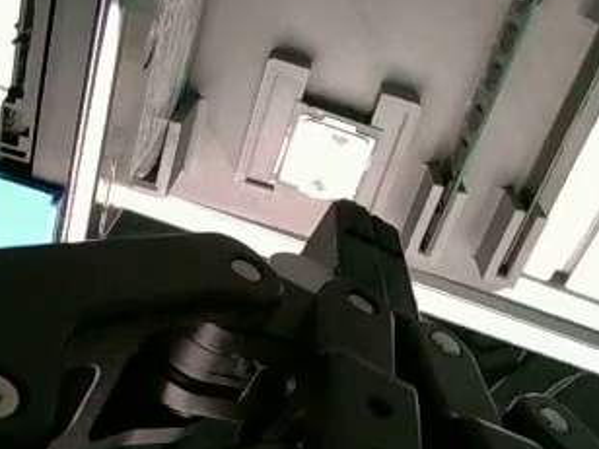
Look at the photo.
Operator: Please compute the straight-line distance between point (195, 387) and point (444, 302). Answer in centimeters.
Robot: Around 26.9 cm.
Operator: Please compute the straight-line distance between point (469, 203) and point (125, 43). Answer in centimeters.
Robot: Around 19.8 cm.
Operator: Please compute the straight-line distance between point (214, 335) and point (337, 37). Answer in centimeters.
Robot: Around 22.6 cm.
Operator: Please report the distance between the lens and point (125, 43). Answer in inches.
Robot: Around 7.2 in.
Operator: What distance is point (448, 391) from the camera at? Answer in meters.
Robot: Around 0.111 m.
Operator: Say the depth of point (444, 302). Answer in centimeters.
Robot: Around 37.1 cm.
